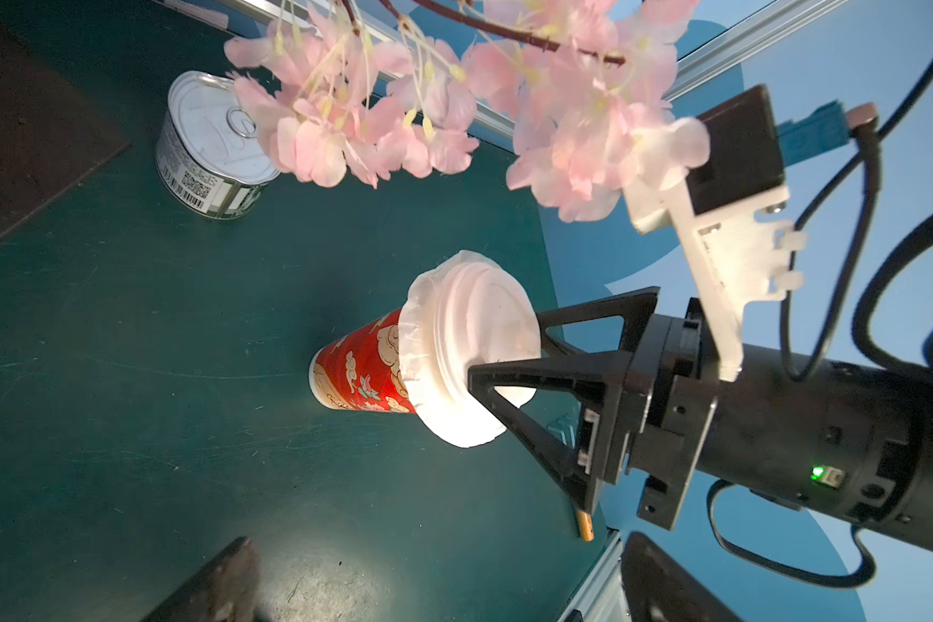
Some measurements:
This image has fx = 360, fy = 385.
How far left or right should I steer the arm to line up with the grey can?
0.152m left
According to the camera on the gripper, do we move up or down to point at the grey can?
up
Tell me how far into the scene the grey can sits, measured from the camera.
0.244m
